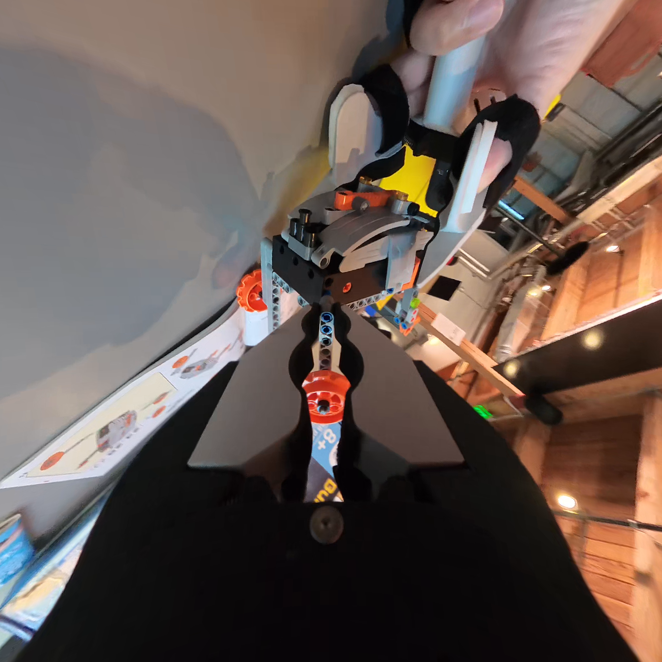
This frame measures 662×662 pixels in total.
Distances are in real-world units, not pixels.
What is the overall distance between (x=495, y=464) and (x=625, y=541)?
3487 mm

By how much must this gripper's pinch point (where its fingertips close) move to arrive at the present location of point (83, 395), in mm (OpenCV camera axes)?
(-142, 51, 8)

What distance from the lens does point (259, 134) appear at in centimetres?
13.4

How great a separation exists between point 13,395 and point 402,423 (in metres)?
0.166

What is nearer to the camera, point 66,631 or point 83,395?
point 66,631

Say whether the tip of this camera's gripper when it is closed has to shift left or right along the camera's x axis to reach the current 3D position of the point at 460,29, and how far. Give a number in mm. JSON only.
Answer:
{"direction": "right", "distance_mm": 62}

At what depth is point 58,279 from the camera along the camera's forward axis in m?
0.104

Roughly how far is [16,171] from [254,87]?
8.8 centimetres

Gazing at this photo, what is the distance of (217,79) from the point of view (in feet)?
0.328

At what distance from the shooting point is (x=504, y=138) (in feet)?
0.467

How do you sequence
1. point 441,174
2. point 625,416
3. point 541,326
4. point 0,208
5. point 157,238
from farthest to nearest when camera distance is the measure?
point 541,326 → point 625,416 → point 441,174 → point 157,238 → point 0,208

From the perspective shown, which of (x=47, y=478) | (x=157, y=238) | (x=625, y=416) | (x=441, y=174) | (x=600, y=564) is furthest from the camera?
(x=625, y=416)

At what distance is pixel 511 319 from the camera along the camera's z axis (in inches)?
182.86

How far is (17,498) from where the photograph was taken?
0.178 metres

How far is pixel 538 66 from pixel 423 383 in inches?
6.58

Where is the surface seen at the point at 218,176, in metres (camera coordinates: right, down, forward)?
(-0.053, -0.073, 0.132)

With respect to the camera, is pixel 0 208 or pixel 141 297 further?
pixel 141 297

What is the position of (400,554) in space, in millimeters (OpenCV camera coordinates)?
(12, 37, 46)

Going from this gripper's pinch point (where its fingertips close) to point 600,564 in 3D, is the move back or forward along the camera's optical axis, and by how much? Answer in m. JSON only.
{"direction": "forward", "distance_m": 2.039}

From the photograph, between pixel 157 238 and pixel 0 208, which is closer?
pixel 0 208

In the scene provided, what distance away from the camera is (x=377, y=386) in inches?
3.33

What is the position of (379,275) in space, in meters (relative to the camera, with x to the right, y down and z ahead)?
(0.031, -0.035, 0.177)

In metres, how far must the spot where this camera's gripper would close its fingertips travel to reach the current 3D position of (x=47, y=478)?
0.225

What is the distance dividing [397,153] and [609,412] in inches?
162.72

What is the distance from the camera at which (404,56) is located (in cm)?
16.4

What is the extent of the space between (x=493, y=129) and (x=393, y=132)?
2.88 inches

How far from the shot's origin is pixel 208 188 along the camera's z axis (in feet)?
0.431
